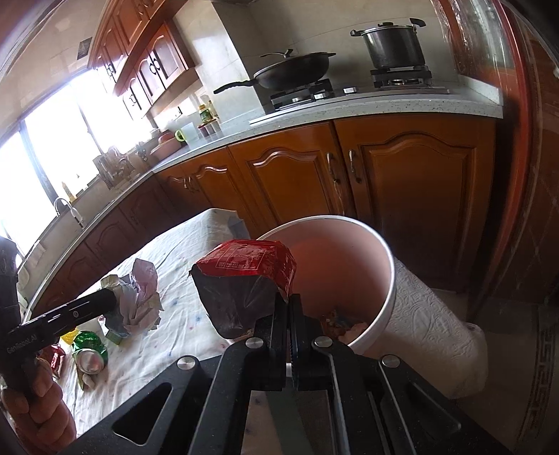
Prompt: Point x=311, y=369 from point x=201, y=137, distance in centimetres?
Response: 175.4 cm

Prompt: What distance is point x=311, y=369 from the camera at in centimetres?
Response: 6.6 cm

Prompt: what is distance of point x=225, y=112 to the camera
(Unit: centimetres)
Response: 110.4 cm

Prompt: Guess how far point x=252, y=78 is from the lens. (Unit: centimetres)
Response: 87.7 cm

